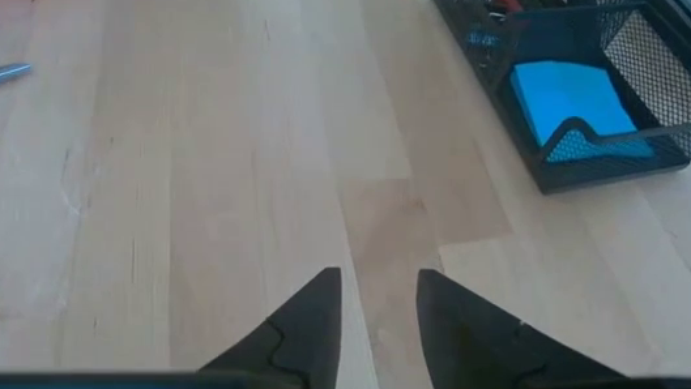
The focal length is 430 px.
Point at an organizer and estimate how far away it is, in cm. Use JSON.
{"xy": [685, 107], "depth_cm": 26.3}
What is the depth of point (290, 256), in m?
0.22
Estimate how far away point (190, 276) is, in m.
0.21
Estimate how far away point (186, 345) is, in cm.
19.8
